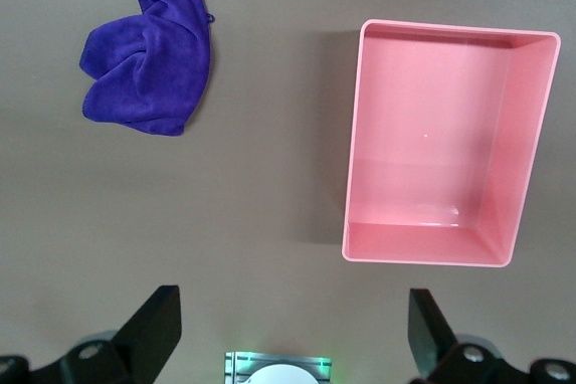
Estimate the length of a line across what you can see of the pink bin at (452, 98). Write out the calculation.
Real size ≈ 24.7 cm
Edge pixels: (352, 138), (533, 153)
Size in the image = √((533 - 352)² + (153 - 138)²) = 182 px
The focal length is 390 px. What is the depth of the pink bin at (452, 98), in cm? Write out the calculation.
Distance from the camera = focal length · real size / size in the image = 390 · 24.7 / 182 = 52.9 cm
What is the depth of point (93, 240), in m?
0.64
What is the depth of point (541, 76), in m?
0.48
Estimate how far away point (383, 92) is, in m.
0.57
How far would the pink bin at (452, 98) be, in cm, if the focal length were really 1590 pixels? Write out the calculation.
Distance from the camera = focal length · real size / size in the image = 1590 · 24.7 / 182 = 215.8 cm
